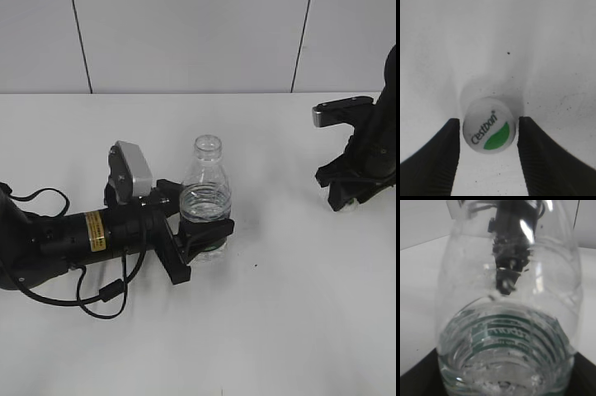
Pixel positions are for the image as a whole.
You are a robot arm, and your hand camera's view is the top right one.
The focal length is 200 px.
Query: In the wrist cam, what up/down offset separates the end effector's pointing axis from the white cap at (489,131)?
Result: 0.008m up
